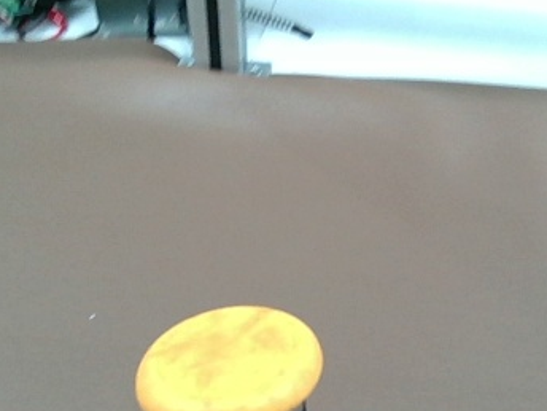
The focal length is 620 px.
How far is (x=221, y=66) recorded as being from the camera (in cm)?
52.9

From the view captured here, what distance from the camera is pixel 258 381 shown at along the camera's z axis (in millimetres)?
117

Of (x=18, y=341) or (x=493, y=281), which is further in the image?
(x=493, y=281)

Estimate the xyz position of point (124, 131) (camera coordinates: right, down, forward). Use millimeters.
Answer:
(-109, -54, 465)

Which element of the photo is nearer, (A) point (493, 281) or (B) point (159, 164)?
(A) point (493, 281)

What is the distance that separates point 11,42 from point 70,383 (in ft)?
1.265

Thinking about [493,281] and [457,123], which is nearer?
[493,281]

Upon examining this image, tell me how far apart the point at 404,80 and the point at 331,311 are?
267mm

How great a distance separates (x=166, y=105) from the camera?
1.610 ft

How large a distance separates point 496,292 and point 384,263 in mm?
65

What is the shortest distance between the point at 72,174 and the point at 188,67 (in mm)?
162

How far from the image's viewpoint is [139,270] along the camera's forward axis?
13.93 inches

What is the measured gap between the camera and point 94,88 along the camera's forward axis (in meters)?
0.513

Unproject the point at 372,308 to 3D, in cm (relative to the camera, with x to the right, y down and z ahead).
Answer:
(5.4, 5.6, 33.0)

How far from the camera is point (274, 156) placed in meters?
0.440

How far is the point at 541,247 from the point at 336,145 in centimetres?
16.0

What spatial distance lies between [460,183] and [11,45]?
411 mm

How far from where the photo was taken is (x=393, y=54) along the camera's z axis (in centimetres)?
59.0

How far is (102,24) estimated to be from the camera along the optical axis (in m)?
0.604

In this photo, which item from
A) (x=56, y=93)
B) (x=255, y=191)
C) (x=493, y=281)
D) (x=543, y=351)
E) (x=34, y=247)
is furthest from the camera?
(x=56, y=93)

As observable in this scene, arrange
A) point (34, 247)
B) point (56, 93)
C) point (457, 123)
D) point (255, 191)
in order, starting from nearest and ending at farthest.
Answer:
point (34, 247), point (255, 191), point (457, 123), point (56, 93)

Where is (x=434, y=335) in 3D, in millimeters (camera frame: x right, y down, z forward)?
(84, 68, 314)

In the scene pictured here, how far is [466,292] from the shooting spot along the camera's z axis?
33.9 centimetres
